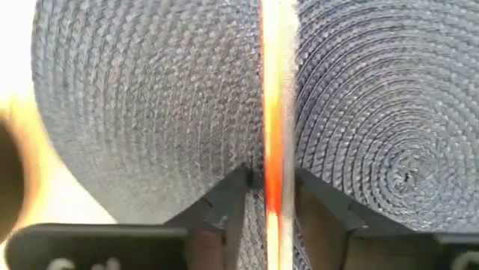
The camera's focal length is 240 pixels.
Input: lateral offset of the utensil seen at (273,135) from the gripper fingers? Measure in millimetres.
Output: 3 mm to the right
